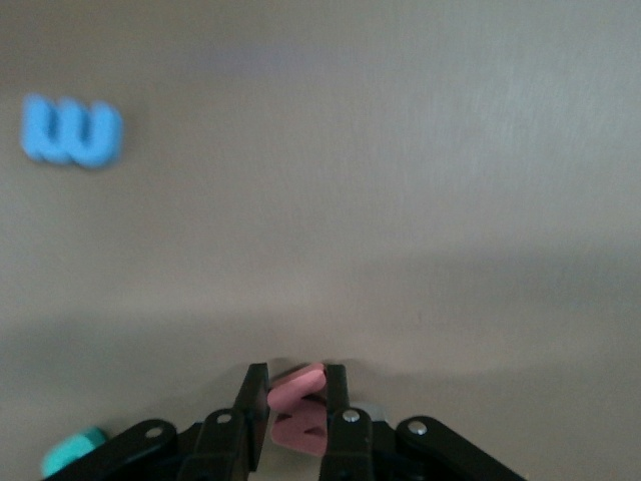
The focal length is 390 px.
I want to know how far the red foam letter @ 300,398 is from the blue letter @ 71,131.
approximately 14.4 cm
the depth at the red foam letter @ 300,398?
approximately 15.4 cm
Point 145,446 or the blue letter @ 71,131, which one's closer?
point 145,446
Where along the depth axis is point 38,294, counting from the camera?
approximately 16.9 cm
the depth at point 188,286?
approximately 16.7 cm
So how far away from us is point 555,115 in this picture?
approximately 16.2 cm
